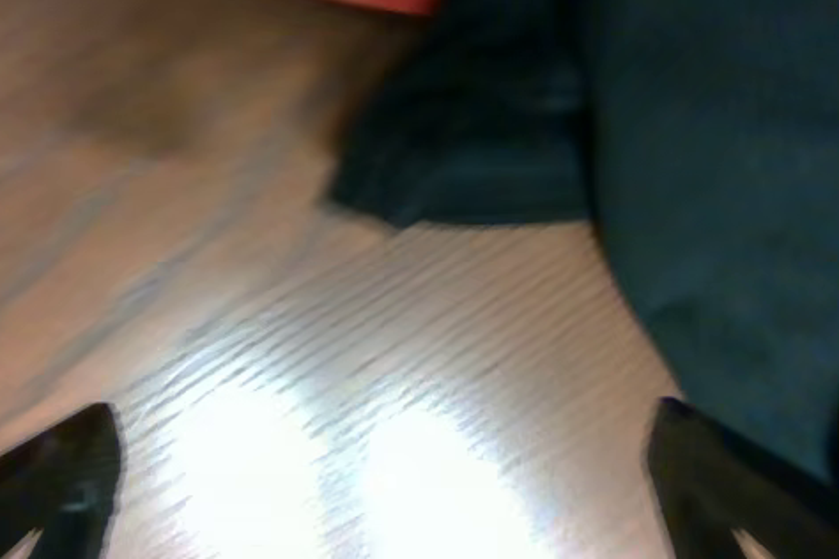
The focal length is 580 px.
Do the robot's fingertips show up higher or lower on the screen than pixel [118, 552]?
Higher.
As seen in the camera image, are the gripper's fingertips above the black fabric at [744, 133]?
No.
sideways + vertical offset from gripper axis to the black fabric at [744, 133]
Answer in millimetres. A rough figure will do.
96mm to the right, then 34mm up.
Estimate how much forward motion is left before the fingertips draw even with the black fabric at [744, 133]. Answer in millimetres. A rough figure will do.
78mm.
